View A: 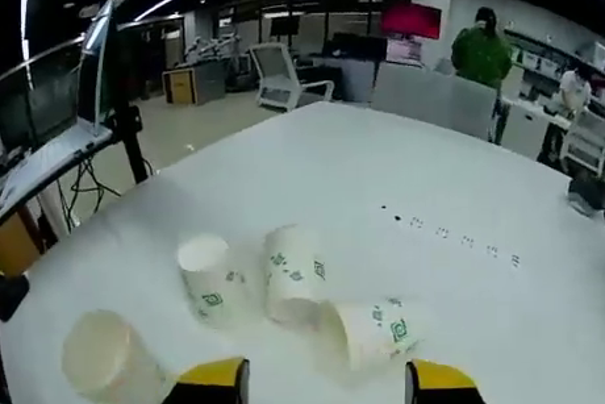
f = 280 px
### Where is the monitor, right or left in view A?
Right

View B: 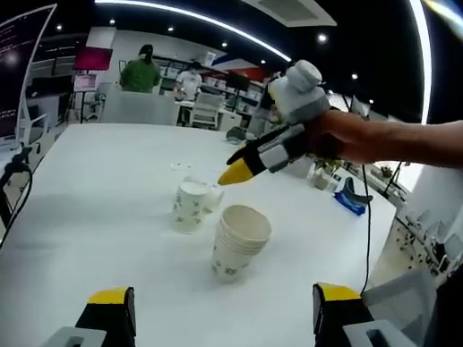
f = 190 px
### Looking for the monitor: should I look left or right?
Left

